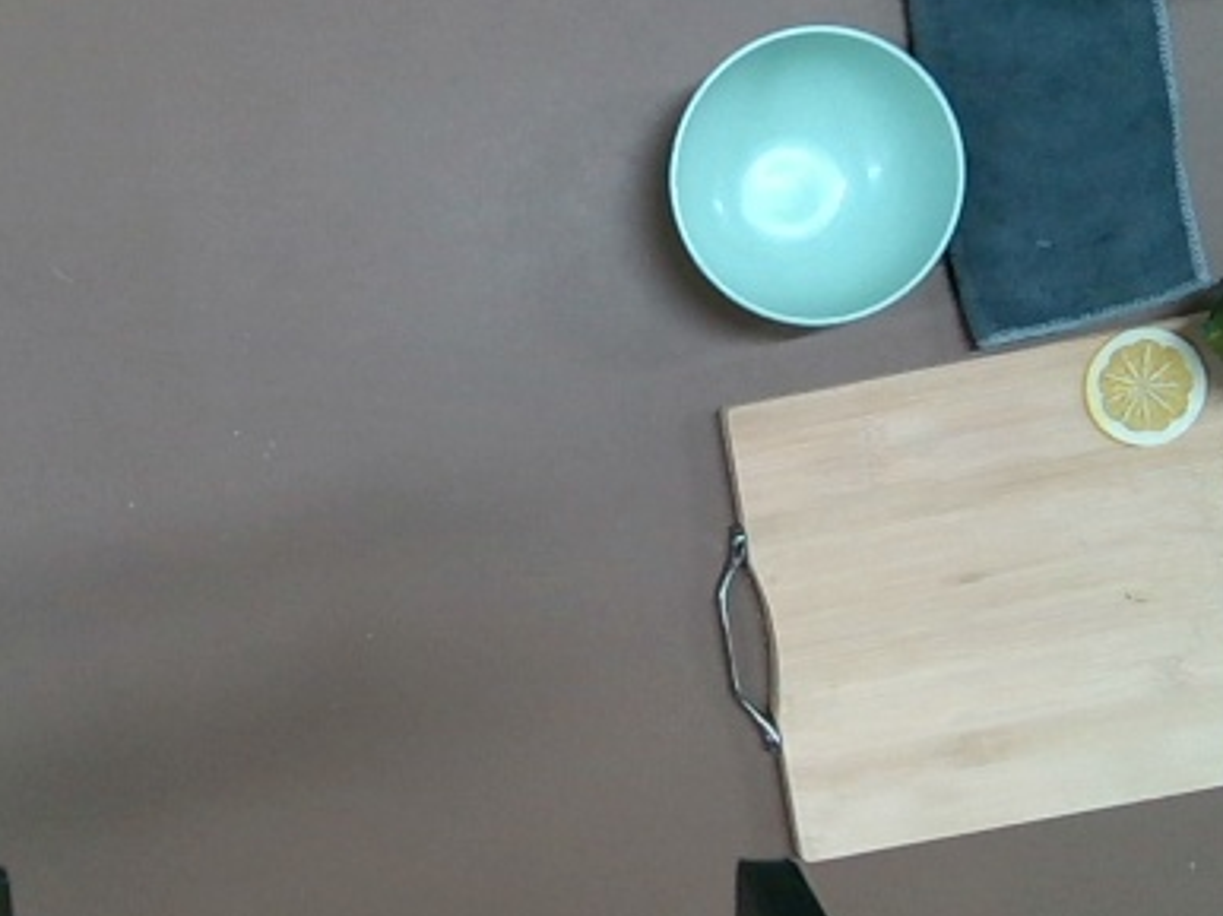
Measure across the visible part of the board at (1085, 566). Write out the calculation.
Real size ≈ 23.5 cm
Opposite edges: (1045, 347), (1129, 802)
Size in the image = √((1129 − 1045)² + (802 − 347)²) = 463 px
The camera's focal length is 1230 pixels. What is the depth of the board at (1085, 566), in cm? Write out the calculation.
Distance = focal length × real size / size in the image = 1230 × 23.5 / 463 = 62.4 cm
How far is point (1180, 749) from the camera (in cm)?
61.2
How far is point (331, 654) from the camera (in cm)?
62.4
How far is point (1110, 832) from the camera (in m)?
0.62
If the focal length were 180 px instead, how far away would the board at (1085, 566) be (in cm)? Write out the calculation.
Distance = focal length × real size / size in the image = 180 × 23.5 / 463 = 9.1 cm
